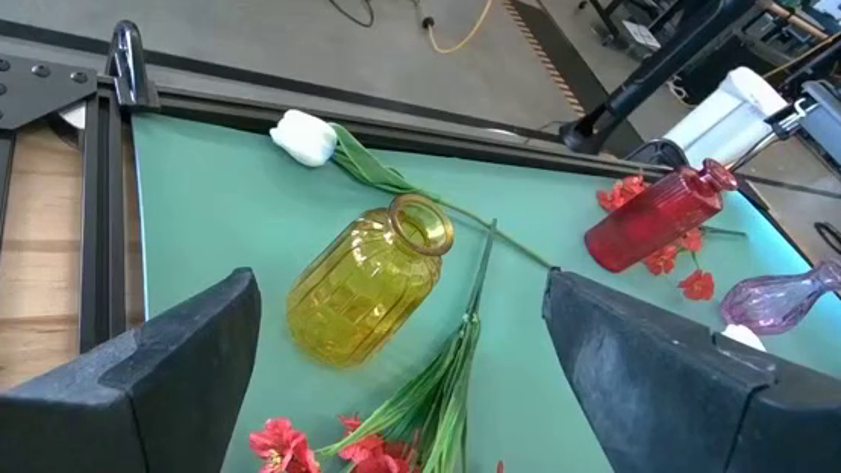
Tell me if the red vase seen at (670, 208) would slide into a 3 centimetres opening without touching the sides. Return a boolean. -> False
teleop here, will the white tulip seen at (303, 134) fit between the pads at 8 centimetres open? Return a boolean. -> True
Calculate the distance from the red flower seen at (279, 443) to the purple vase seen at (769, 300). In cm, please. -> Around 53.7 centimetres.
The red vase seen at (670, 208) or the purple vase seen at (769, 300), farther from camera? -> The purple vase.
